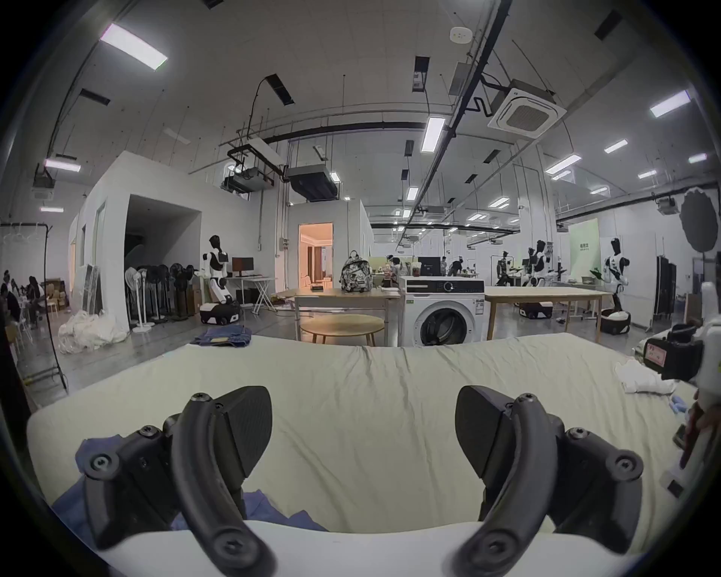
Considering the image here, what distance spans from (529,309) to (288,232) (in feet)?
22.381

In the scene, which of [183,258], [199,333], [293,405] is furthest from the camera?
[183,258]

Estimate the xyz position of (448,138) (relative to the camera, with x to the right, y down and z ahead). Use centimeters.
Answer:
(177.6, -307.4, 341.8)

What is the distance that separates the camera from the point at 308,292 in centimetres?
164.9

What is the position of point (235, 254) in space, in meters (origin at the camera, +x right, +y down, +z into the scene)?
(-3.403, -0.928, 5.126)

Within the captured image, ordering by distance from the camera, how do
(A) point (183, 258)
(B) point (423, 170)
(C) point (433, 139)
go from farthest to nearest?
(B) point (423, 170)
(A) point (183, 258)
(C) point (433, 139)

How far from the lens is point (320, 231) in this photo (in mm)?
6901

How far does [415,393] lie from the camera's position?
539 mm

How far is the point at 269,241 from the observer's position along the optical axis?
19.052 ft

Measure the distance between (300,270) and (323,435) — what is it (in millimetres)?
6858

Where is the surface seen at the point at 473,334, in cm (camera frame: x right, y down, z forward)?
(82.9, 33.4, 141.2)

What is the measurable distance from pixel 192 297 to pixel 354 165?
7.201 meters

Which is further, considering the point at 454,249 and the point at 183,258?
the point at 454,249

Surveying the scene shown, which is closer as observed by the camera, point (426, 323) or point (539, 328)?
point (426, 323)

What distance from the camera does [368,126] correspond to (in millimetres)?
3313

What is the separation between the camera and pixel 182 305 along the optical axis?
11.326 feet

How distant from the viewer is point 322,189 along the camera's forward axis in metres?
5.452

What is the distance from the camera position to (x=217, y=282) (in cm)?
319.1

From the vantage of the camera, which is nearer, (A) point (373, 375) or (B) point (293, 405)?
(B) point (293, 405)

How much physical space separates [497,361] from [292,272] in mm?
6552

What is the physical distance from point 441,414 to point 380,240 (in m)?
8.595

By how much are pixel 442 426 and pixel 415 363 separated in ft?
1.162

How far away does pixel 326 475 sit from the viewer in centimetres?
26.8
